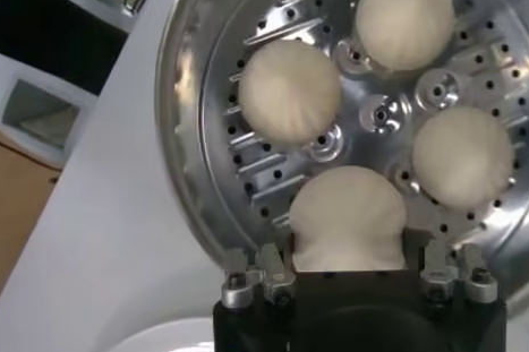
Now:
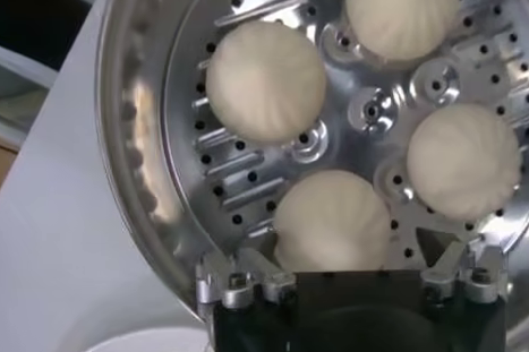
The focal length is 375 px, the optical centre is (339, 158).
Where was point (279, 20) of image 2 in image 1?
[298, 39]
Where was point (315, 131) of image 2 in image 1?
[331, 133]
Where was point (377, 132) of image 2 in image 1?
[386, 134]
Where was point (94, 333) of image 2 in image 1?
[131, 325]
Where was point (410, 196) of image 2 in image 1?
[417, 189]
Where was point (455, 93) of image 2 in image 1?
[455, 97]
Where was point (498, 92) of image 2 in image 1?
[493, 96]
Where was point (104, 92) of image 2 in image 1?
[159, 101]
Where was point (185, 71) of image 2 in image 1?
[219, 84]
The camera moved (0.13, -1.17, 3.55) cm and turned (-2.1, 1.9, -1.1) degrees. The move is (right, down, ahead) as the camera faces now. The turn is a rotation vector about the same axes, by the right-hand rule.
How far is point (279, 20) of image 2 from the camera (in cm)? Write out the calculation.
Match in image 1: (298, 39)
Lens distortion: small
Corrected for the turn = (298, 39) rotated by (2.1, -1.9, 1.1) degrees = (287, 22)
Parallax in x = 287 - 279 = 8 px, too small to triangulate
Estimated depth ≈ 25.6 cm
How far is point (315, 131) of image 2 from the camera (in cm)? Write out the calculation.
Match in image 1: (331, 133)
Lens distortion: small
Corrected for the turn = (331, 133) rotated by (2.1, -1.9, 1.1) degrees = (319, 119)
Parallax in y = 119 - 131 = -12 px
Pixels from centre = 119 - 158 = -39 px
Depth = (focal length * move down - pixels from centre * move ahead) / parallax = (375 * (-1.17) - (-39) * 3.55) / (-12) = (-438.75 - (-138.45)) / (-12) = -300.3 / (-12) = 25.0 cm
